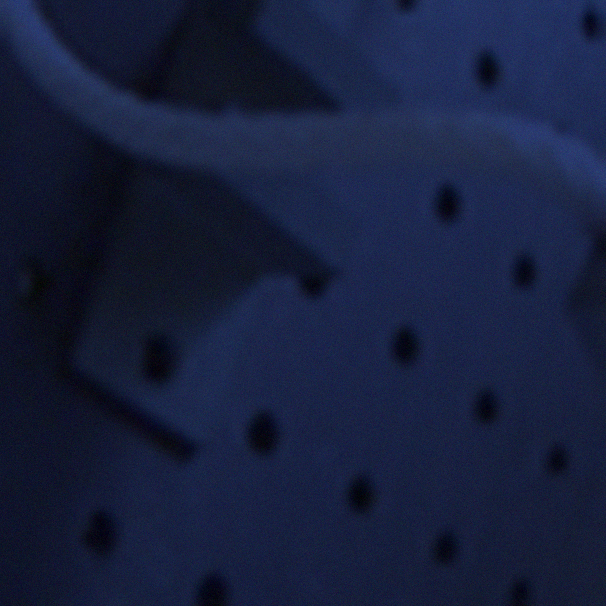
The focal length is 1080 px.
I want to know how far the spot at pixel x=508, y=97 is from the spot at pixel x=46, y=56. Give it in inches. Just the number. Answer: 4.3
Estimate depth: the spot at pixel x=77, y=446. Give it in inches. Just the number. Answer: 7.2
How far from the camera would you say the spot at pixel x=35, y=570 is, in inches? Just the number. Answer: 7.1
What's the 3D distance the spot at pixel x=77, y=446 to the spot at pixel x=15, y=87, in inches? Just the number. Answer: 1.9
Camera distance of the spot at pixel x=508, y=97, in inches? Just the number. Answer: 9.2
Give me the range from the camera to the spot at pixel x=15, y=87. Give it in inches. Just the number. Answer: 6.9
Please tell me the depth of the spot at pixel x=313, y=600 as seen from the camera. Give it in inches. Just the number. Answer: 8.2
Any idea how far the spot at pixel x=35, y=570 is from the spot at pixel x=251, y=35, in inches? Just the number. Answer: 3.0
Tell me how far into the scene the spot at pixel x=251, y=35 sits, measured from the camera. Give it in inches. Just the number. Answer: 6.7
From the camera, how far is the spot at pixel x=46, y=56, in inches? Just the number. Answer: 6.4
